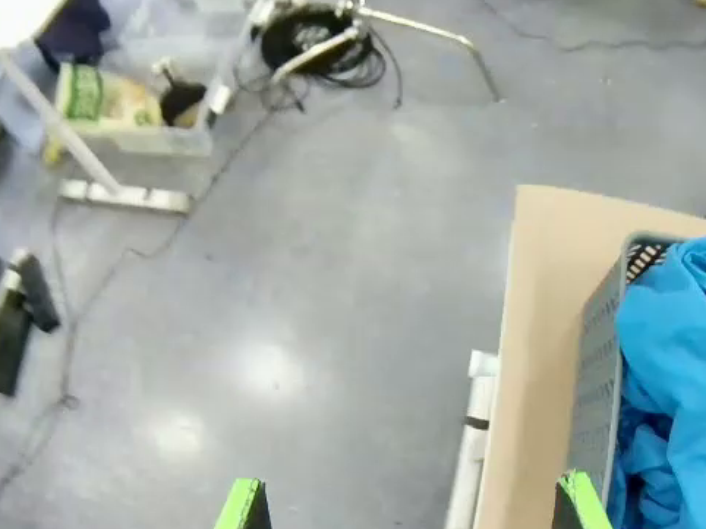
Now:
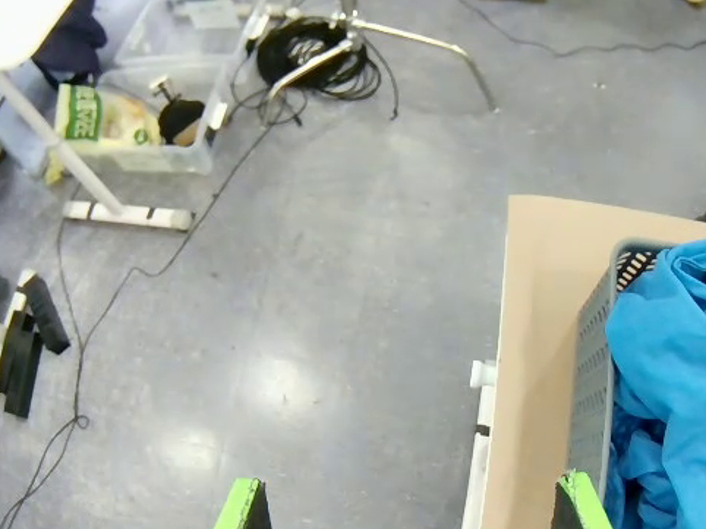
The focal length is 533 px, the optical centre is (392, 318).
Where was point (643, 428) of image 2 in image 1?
[648, 422]
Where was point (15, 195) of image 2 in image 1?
[12, 173]
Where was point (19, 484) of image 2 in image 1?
[5, 463]
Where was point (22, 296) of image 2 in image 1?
[15, 274]
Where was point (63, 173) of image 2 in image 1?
[61, 152]
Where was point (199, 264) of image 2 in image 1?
[195, 246]
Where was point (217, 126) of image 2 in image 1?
[218, 110]
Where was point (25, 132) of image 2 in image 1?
[25, 110]
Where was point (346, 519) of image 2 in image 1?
[335, 508]
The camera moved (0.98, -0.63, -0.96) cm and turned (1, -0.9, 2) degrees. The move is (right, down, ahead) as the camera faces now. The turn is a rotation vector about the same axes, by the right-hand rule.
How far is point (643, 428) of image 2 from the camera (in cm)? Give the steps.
Same point in image 1: (648, 422)
Lens distortion: too large to triangulate
Depth ≈ 41.3 cm
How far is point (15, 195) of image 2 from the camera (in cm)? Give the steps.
Same point in image 1: (12, 173)
Lens distortion: too large to triangulate
Depth ≈ 165.4 cm
